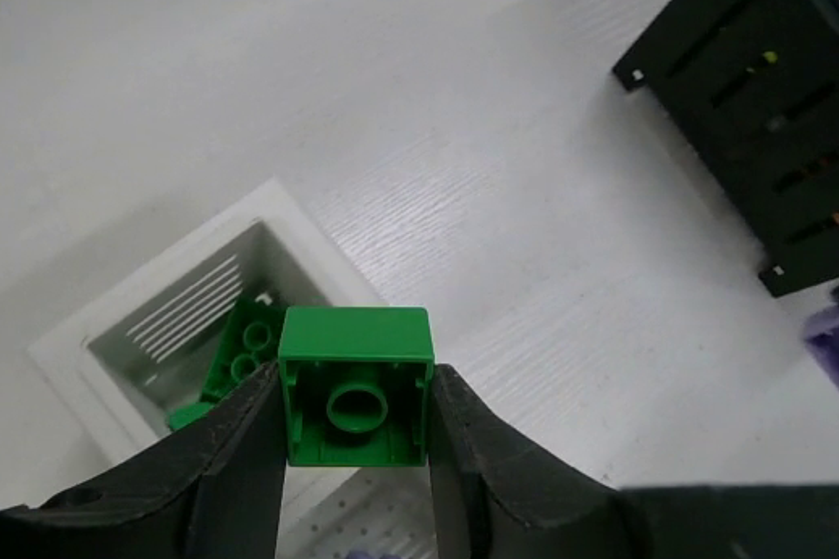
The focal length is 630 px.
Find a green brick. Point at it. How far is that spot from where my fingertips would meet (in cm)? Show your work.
Where the fingertips would meet: at (356, 376), depth: about 14.9 cm
Green brick: at (356, 364), depth: about 13.6 cm
Forward = object depth - fingertip depth = 13.6 - 14.9 = -1.3 cm
Right of the fingertips: about 0.1 cm
Down from the fingertips: about -0.4 cm
Distance = sqrt(forward^2 + right^2 + down^2) = sqrt((-1.3)^2 + 0.1^2 + (-0.4)^2) = 1.4 cm
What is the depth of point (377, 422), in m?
0.14
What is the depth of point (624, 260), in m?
0.40
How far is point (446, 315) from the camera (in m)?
0.37
